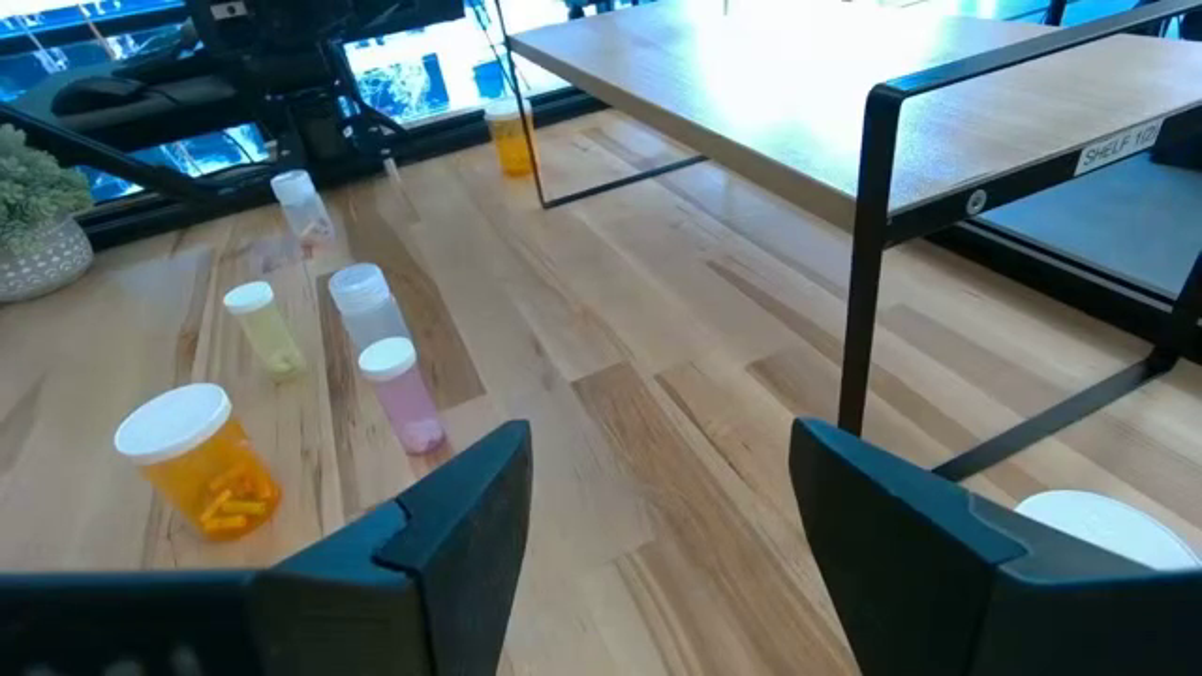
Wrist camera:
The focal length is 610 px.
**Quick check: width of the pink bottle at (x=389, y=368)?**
The true width of the pink bottle at (x=389, y=368) is 2.3 cm.

